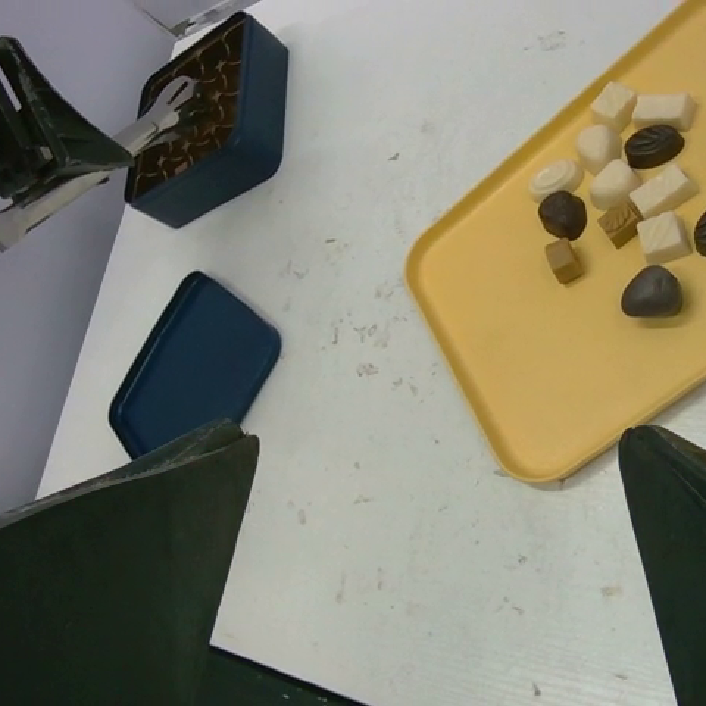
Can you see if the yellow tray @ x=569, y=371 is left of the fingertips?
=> No
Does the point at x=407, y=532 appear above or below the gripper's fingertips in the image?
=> Below
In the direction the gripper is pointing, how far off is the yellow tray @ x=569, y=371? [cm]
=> 16.6cm
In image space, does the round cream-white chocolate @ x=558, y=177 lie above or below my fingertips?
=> Above
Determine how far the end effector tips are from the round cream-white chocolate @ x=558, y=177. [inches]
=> 12.8in
